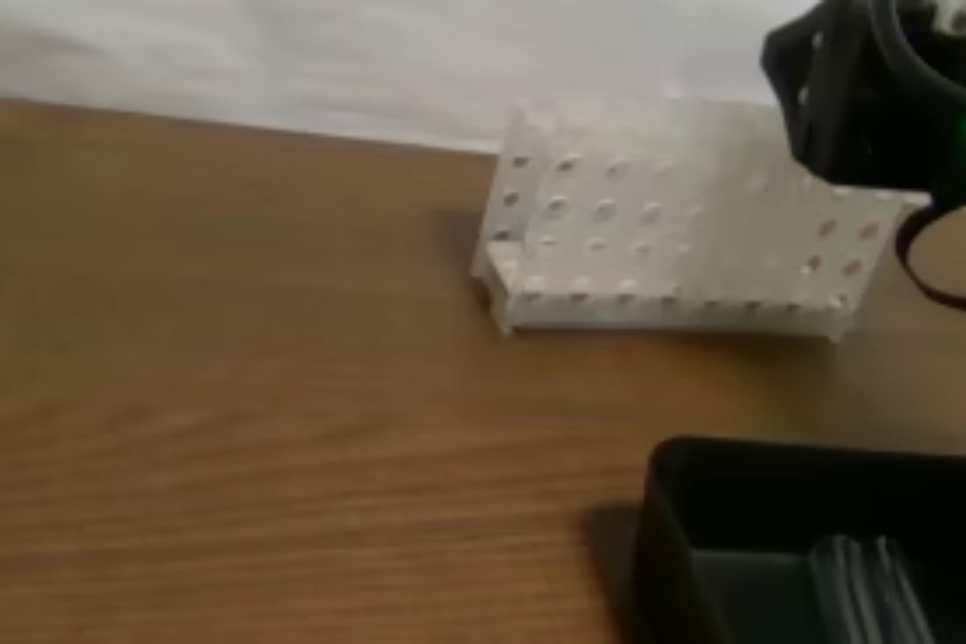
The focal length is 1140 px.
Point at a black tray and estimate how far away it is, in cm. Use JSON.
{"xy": [743, 495], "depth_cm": 37.9}
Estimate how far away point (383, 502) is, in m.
0.391
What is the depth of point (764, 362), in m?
0.519
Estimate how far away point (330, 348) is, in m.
0.466
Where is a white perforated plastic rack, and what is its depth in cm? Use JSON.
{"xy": [666, 225], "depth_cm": 49.5}
